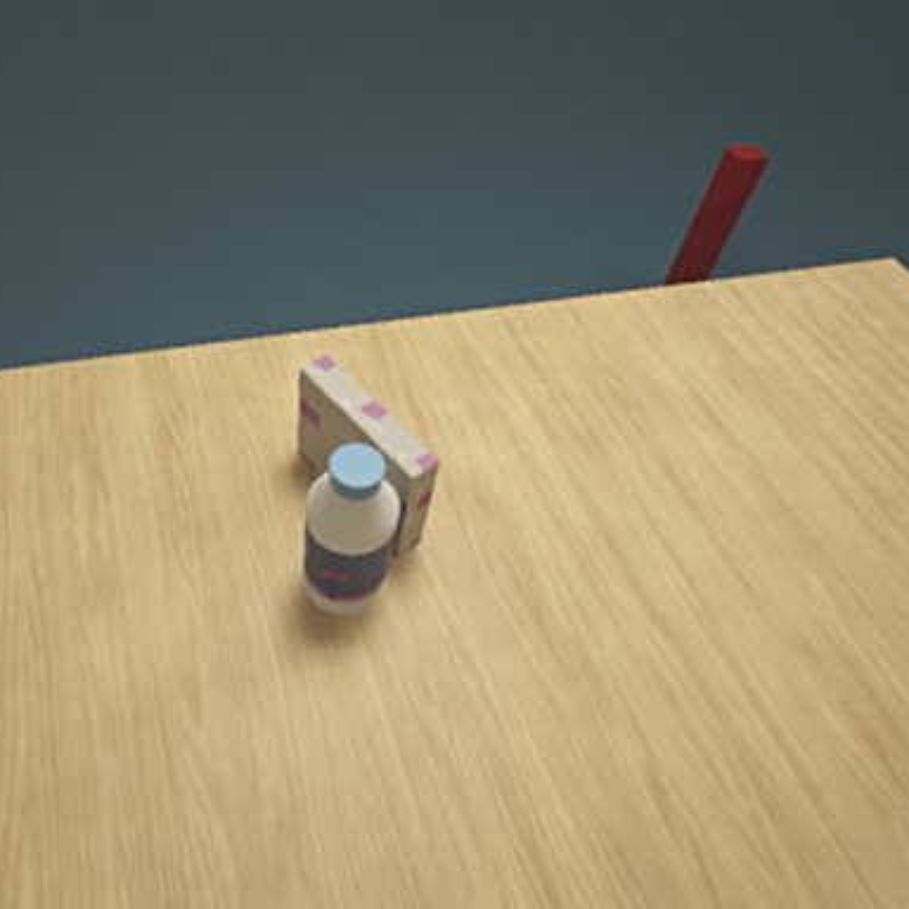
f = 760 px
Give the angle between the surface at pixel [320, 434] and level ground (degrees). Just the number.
90
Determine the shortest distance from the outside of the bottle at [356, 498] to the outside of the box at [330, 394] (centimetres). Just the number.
1.0
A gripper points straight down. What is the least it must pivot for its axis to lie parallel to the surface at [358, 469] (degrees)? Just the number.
90
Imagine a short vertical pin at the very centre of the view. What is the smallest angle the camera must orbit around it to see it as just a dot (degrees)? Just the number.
42
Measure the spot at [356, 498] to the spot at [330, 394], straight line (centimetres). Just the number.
9.9
